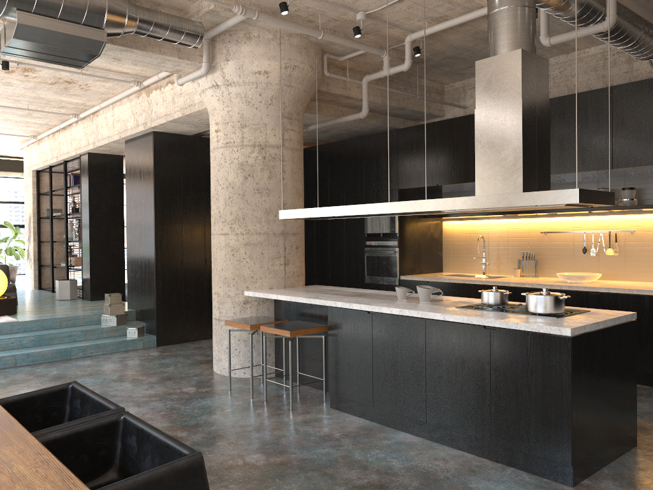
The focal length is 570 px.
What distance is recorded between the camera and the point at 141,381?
5990mm

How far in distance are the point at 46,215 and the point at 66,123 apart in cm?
271

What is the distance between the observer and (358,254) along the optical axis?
28.2 ft

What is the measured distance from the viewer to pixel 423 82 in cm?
825

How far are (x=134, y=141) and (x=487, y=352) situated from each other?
6.45 meters

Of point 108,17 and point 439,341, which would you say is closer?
point 439,341

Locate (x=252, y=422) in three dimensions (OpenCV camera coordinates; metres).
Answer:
(-0.61, 1.45, 4.64)

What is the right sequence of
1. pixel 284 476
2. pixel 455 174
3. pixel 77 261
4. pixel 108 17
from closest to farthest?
pixel 284 476 < pixel 108 17 < pixel 455 174 < pixel 77 261

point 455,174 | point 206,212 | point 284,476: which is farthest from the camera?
point 206,212

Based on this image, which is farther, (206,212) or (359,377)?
(206,212)

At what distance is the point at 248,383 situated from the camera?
5.86m

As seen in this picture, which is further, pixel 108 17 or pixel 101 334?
pixel 101 334

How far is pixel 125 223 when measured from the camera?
16492mm

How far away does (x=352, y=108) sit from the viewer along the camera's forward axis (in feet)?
26.1

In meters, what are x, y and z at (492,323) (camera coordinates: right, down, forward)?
(1.10, 0.52, 3.74)

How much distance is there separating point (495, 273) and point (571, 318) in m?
4.31

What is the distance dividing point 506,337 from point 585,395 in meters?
0.57

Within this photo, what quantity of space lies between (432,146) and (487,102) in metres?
3.46

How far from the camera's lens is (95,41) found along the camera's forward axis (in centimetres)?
458

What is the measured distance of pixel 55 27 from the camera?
4363 mm

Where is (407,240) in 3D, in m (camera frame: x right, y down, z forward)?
(1.16, -0.07, 8.11)

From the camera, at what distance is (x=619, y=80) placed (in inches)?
264

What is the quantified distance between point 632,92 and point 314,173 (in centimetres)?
495
